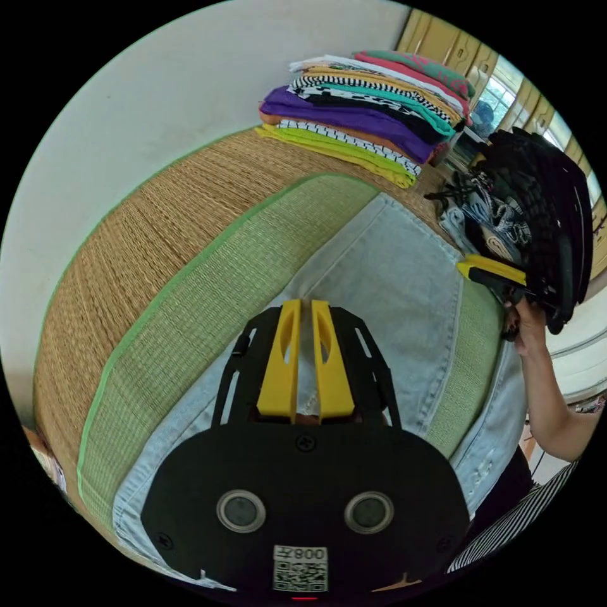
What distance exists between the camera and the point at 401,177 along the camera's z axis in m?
0.336

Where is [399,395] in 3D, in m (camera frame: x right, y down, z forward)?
(0.114, 0.105, 0.187)

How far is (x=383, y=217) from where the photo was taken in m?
0.287

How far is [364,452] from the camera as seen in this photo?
0.044m

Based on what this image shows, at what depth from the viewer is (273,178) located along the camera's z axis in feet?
0.960

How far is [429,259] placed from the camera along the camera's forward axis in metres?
0.277

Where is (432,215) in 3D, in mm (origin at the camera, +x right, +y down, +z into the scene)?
(306, -230, 336)

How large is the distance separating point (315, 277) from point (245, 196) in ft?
0.664

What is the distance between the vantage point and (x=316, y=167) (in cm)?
32.7

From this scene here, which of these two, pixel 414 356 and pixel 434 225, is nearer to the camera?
pixel 414 356

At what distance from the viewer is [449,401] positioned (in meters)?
0.205

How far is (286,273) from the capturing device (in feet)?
0.733

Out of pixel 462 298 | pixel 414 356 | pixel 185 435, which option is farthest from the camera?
pixel 462 298

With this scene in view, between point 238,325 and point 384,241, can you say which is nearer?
point 238,325

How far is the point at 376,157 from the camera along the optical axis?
32.8cm

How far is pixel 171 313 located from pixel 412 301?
1.092ft

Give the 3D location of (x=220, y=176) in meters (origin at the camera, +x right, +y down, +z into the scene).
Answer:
(-0.176, -0.270, 0.278)

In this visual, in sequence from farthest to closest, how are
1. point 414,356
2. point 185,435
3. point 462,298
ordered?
point 462,298 → point 414,356 → point 185,435

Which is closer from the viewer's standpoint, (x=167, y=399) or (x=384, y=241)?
(x=167, y=399)

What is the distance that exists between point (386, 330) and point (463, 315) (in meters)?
0.196

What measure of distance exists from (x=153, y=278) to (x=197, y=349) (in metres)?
0.133

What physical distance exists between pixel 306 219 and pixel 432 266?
0.237 meters

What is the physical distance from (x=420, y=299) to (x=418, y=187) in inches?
14.84
